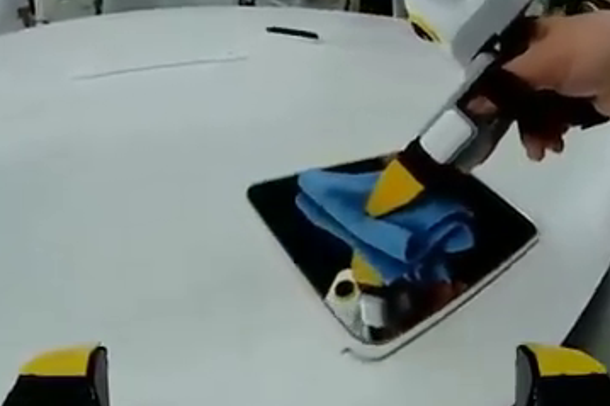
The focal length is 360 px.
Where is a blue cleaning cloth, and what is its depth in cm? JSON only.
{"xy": [405, 243], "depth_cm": 22.8}
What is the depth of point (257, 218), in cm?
28.0
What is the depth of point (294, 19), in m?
1.018
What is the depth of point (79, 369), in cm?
8.2
